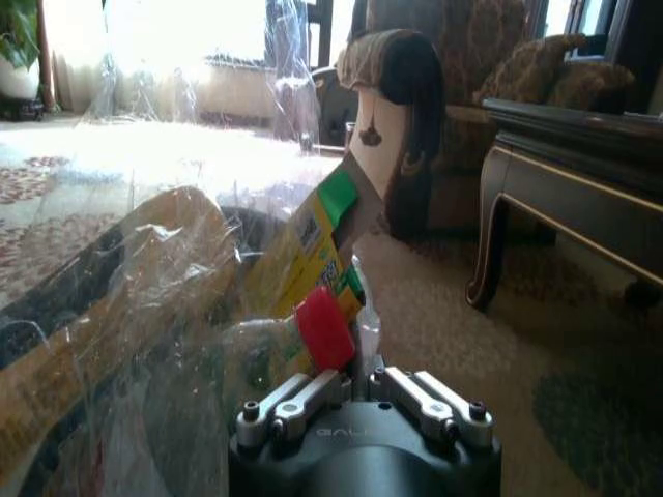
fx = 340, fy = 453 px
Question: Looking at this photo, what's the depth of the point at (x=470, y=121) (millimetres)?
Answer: 1446 millimetres

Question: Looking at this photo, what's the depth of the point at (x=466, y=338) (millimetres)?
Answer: 1007 millimetres

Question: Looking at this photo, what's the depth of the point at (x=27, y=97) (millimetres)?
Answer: 2755 millimetres

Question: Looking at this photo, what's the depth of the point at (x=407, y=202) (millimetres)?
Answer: 1535 millimetres

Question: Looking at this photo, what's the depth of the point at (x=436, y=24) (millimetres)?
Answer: 1902 millimetres

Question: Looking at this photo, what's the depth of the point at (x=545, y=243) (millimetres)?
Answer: 1740 millimetres

